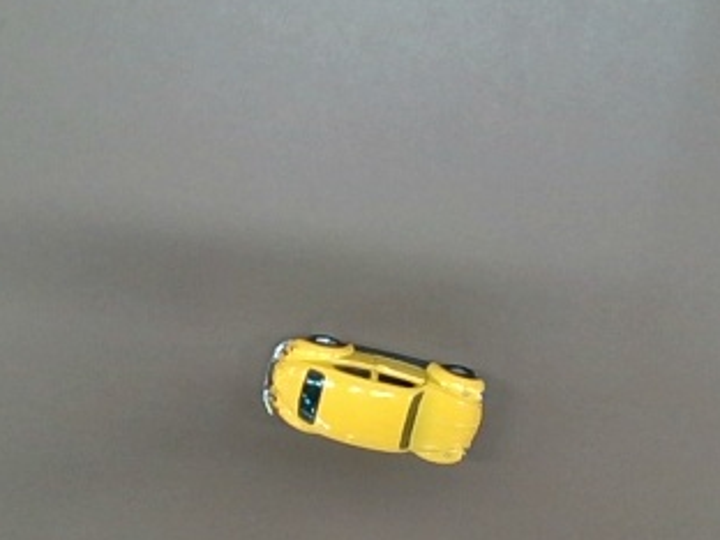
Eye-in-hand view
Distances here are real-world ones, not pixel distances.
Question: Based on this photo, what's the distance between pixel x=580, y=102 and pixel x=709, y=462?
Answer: 20.1 cm.

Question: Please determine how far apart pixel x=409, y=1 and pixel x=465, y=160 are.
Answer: 7.9 cm.

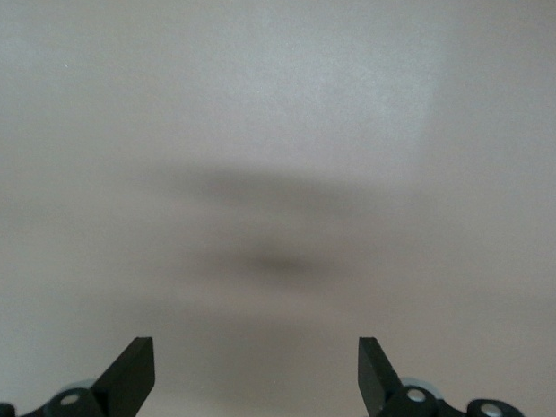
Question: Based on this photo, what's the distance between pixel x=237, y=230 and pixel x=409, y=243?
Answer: 19.5 cm.

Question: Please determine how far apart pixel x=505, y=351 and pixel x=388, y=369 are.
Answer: 39.1 cm.

